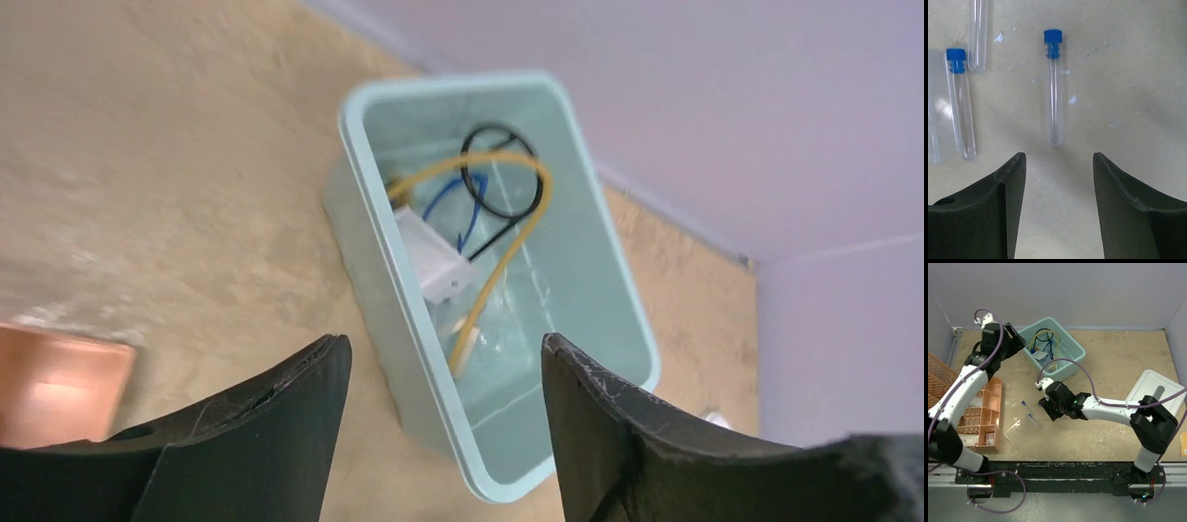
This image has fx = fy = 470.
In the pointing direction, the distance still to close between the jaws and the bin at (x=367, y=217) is 15.9 centimeters.
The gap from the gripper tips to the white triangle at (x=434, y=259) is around 25.6 centimeters.
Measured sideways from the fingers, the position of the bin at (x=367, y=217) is 6.1 centimeters to the left.
